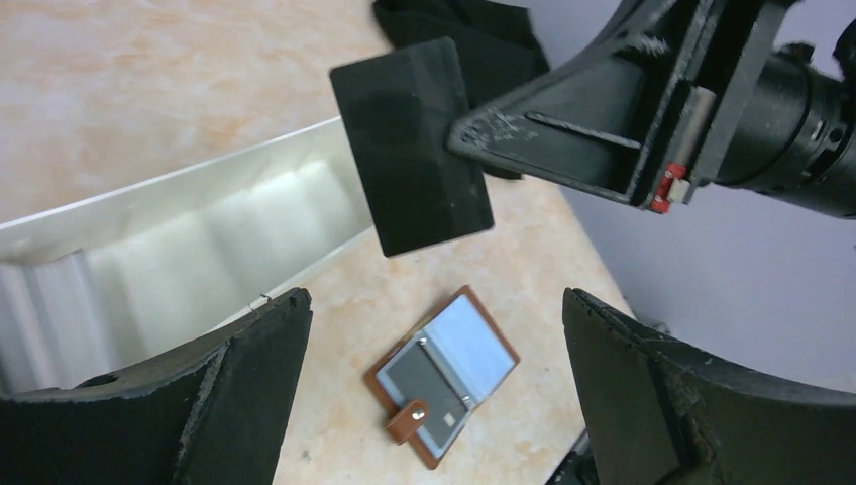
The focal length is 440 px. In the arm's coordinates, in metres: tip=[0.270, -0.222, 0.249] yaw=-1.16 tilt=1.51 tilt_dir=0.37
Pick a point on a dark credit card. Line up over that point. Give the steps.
Dark credit card: pixel (412, 148)
Spot straight below the gripper: (242, 428)
Error right in the image: about -0.012 m, after correcting for the viewing angle (in raw pixels, the point is right of the landing spot)
Error up in the image: about 0.068 m
Image right, in the arm's axes = (cos(yaw), sin(yaw)) = (cos(-1.16), sin(-1.16)) = (0.399, -0.917)
Image up, in the arm's axes = (-sin(yaw), cos(yaw)) = (0.917, 0.399)
Move = error right * image right + error up * image up = -0.012 * (0.399, -0.917) + 0.068 * (0.917, 0.399) = (0.058, 0.038) m
Target = tip + move = (0.270, -0.222) + (0.058, 0.038) = (0.328, -0.184) m
Length of the move = sqrt(0.058^2 + 0.038^2) = 0.069 m
Already lined up (within 0.02 m)? 0.069 >= 0.02, so no
